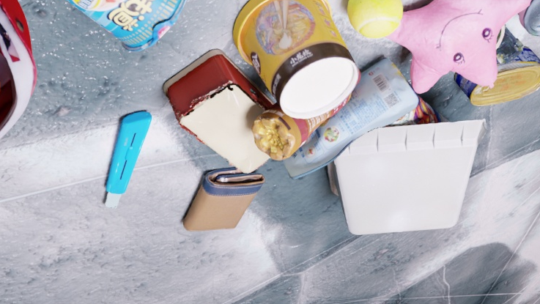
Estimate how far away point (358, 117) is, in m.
0.853
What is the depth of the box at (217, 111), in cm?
81.0
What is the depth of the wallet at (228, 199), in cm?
96.4
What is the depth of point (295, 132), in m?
0.784
